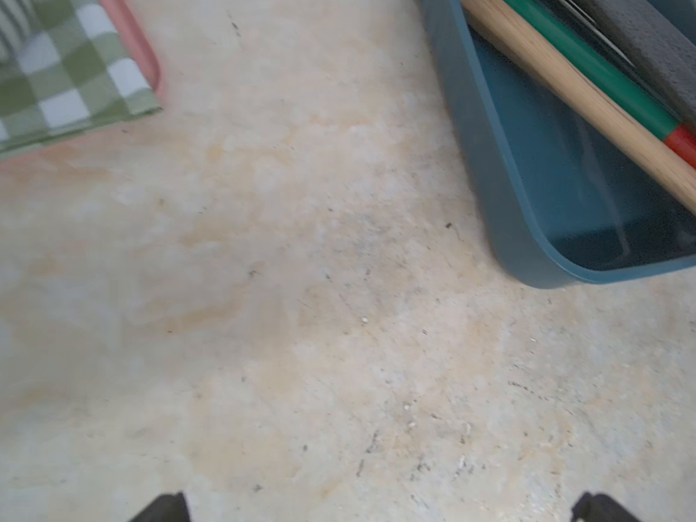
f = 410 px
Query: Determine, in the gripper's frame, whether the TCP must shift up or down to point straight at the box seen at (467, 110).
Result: Up
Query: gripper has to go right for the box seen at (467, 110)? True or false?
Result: True
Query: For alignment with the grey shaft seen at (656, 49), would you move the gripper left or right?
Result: Right
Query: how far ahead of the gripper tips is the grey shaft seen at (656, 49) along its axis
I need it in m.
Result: 0.273 metres
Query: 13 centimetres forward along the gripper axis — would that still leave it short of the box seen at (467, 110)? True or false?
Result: True
